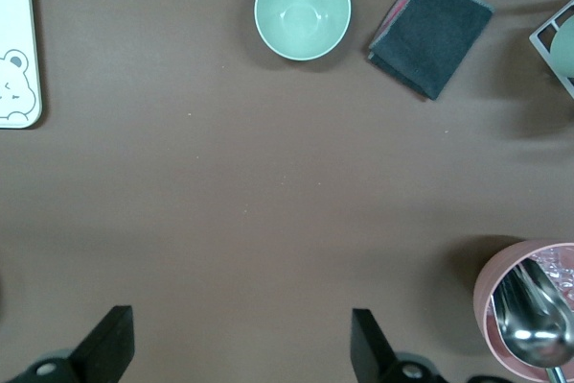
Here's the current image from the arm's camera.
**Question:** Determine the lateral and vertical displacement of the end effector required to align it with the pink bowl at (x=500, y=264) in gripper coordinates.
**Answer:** 0.317 m to the right and 0.085 m down.

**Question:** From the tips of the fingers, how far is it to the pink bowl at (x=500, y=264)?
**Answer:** 0.449 m.

